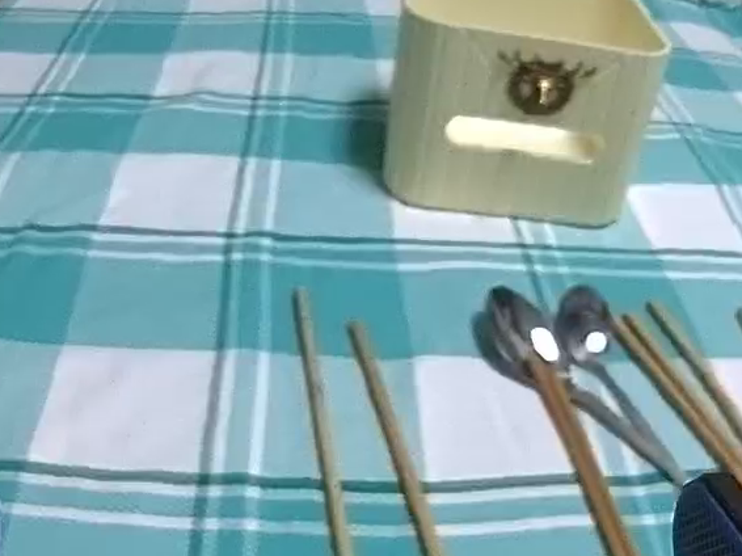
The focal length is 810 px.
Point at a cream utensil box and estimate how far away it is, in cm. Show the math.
Pixel: (522, 97)
Edges: (393, 77), (651, 110)
Apparent size = sqrt((651 - 393)^2 + (110 - 77)^2) = 260 px
Physical size: about 15.7 cm
Distance = focal length * physical size / apparent size = 810 * 15.7 / 260 = 48.9 cm
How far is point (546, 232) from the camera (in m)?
0.50
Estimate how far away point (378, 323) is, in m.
0.42
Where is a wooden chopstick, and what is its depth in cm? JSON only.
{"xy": [370, 370], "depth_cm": 39.0}
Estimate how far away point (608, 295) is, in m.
0.45
